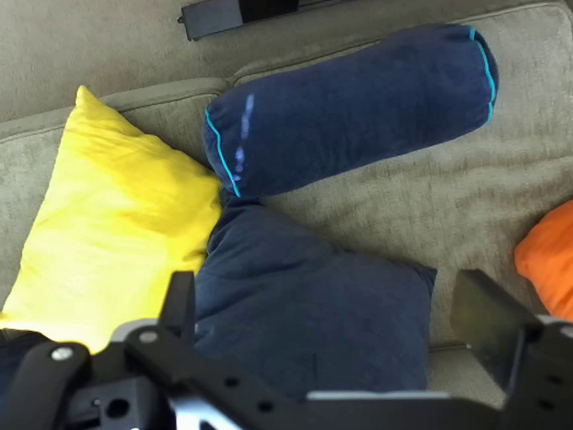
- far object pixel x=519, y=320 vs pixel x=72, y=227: Pixel x=72, y=227.
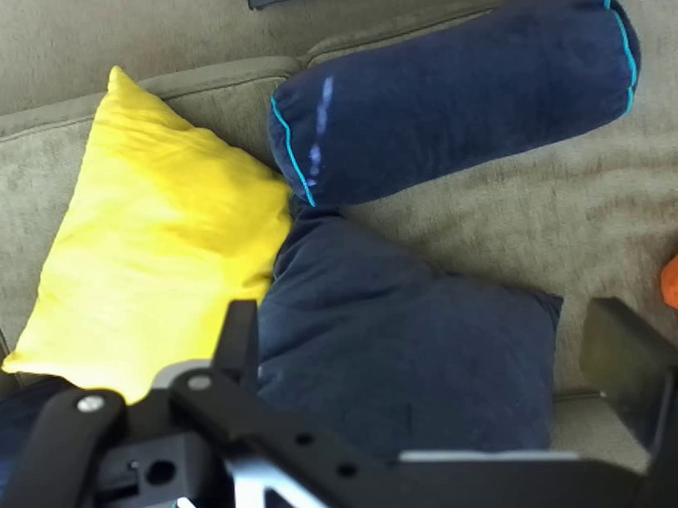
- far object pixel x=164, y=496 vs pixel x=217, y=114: Pixel x=217, y=114.
